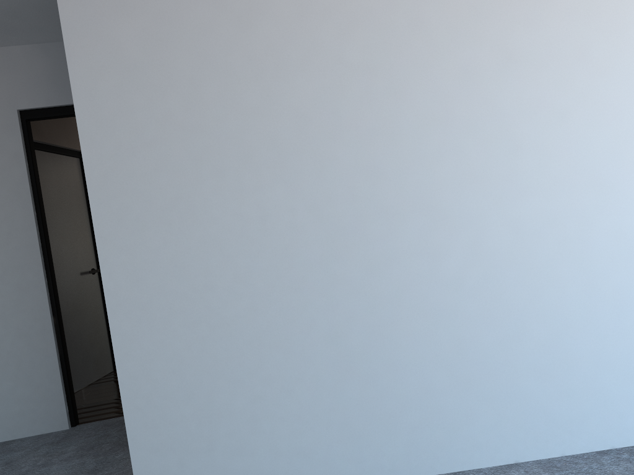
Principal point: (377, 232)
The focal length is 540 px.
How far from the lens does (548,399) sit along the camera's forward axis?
220 centimetres

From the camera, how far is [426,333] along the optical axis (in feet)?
7.20

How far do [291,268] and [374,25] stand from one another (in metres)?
1.03

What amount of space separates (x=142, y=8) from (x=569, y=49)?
1703mm

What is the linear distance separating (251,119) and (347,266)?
701 mm

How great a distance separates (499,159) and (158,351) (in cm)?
157

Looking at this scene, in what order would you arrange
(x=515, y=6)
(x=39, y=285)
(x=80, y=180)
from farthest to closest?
1. (x=80, y=180)
2. (x=39, y=285)
3. (x=515, y=6)

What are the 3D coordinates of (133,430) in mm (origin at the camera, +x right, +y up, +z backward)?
(-984, -801, -2199)

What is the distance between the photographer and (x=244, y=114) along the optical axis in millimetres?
2172

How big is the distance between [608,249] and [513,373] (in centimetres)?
63

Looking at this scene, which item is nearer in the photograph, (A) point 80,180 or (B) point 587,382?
(B) point 587,382

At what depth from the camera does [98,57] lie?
216 centimetres

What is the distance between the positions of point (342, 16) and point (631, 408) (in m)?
1.96

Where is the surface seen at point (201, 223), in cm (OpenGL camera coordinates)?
(-70, 3, -218)

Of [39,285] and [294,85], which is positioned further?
[39,285]

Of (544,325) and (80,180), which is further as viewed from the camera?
(80,180)

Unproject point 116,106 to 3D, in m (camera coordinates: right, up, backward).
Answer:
(-1.04, 0.50, -2.17)

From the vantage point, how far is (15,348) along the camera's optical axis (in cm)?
350

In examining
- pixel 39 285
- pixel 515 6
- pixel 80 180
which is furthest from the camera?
pixel 80 180

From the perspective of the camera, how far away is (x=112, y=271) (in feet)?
7.17

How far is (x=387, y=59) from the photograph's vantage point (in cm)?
217

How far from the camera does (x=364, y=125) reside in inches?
85.6

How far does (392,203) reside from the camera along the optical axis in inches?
85.9
